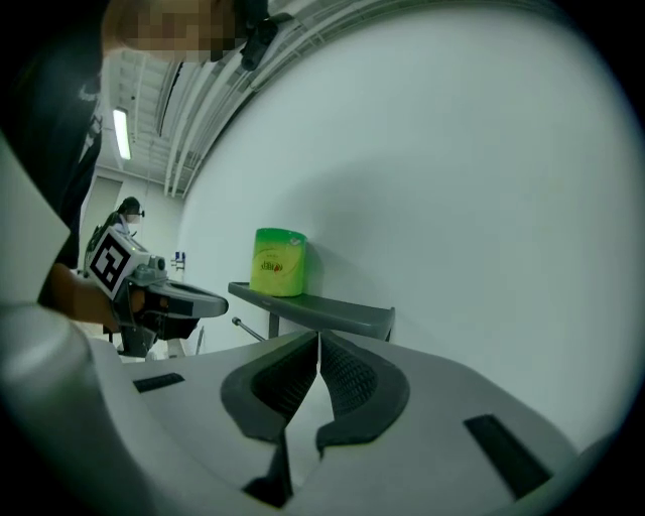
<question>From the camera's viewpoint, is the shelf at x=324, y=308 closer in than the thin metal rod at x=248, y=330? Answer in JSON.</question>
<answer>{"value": true}</answer>
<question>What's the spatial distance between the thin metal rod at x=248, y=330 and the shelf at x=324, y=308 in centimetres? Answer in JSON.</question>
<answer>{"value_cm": 18.9}</answer>
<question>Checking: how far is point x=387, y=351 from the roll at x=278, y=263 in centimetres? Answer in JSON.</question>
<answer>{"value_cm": 18.3}</answer>
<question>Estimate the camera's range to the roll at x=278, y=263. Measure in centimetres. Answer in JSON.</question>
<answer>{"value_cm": 21.9}</answer>
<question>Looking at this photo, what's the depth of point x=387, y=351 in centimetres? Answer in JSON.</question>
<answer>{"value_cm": 6.8}</answer>
